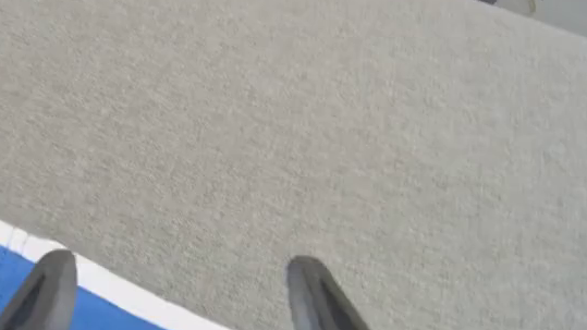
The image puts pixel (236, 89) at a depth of 274 mm.
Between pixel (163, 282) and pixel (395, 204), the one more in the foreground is pixel (163, 282).
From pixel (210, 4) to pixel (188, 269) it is 159 mm.
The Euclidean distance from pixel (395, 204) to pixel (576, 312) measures 86 mm.
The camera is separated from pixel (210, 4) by 306 mm.
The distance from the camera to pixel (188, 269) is 215 mm.
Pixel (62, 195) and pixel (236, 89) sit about 102 mm from each other.
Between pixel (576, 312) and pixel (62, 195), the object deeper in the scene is pixel (576, 312).
